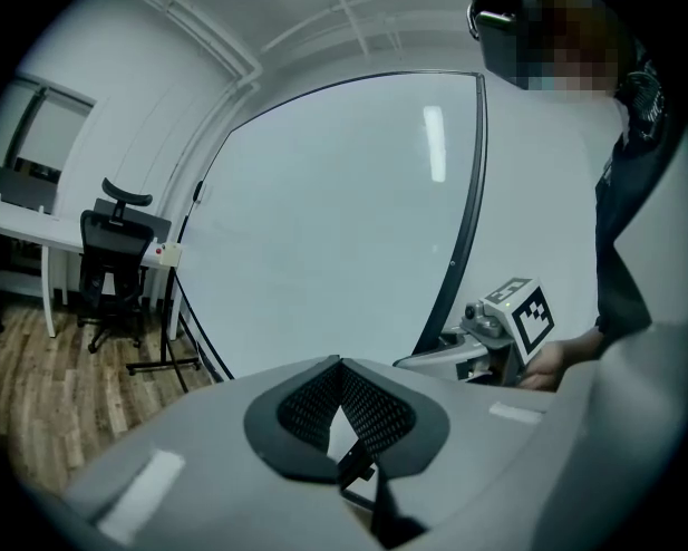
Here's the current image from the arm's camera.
Let me know whether the spot at pixel <383, 183> is farther from the camera than 20 cm. Return JSON.
Answer:
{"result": true}
Find out if the spot at pixel <480, 311> is farther than 25 cm from the camera
Return JSON.
Answer:
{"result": false}
Measure the straight-line distance from the spot at pixel <420, 277> to the spot at pixel <383, 183>. In cm, please. Return JSON.
Answer:
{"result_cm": 19}
